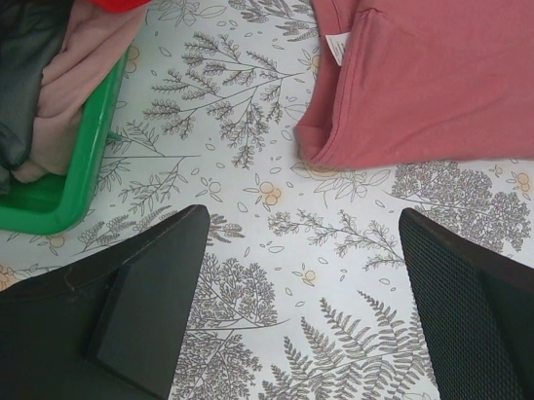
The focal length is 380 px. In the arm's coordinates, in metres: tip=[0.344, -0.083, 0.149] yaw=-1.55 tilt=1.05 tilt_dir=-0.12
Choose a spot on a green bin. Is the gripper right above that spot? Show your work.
Green bin: pixel (73, 176)
Where the gripper would land: (260, 221)
Error right in the image ≈ -0.107 m
Error up in the image ≈ 0.021 m
Image right, in the arm's axes = (cos(yaw), sin(yaw)) = (cos(-1.55), sin(-1.55)) = (0.021, -1.000)
Image up, in the arm's axes = (-sin(yaw), cos(yaw)) = (1.000, 0.021)
Move = error right × image right + error up × image up = -0.107 × (0.021, -1.000) + 0.021 × (1.000, 0.021) = (0.019, 0.107) m
Goal = tip + move = (0.344, -0.083) + (0.019, 0.107) = (0.363, 0.024) m
Length of the move = √(0.019² + 0.107²) = 0.109 m
Lined up (within 0.02 m)? 0.109 ≥ 0.02, so no
